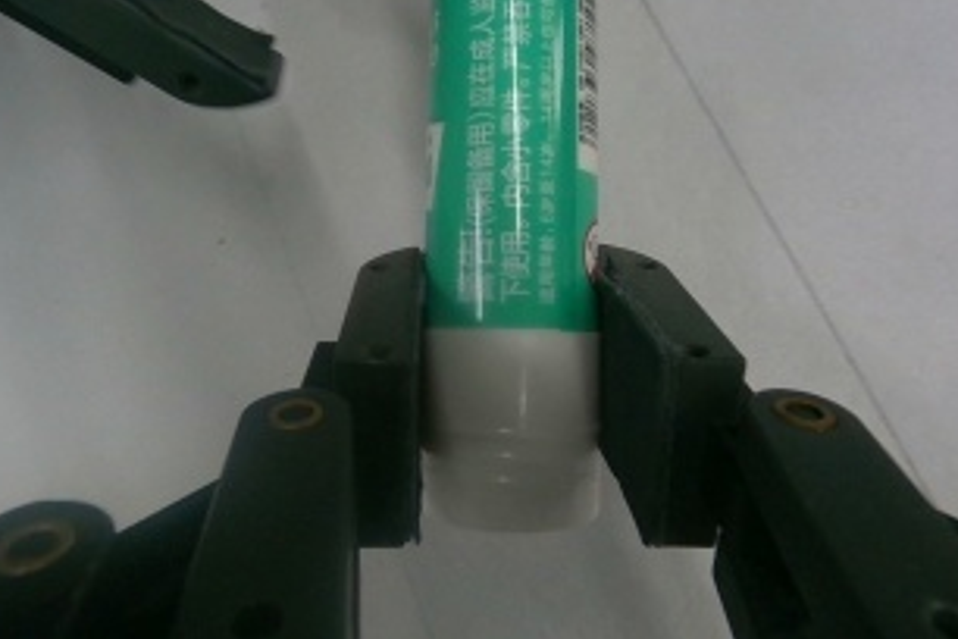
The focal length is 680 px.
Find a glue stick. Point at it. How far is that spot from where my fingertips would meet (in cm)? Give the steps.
Where the fingertips would meet: at (499, 318), depth ≈ 11.2 cm
Glue stick: at (508, 242), depth ≈ 7.5 cm
Ahead = object depth − fingertip depth = 7.5 − 11.2 = -3.7 cm
Right of the fingertips ≈ -0.2 cm
Down from the fingertips ≈ -1.1 cm
Distance = √(ahead² + right² + down²) = √((-3.7)² + (-0.2)² + (-1.1)²) = 3.9 cm
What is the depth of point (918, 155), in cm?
12.2
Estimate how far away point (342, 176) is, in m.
0.144
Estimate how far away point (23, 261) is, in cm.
15.7
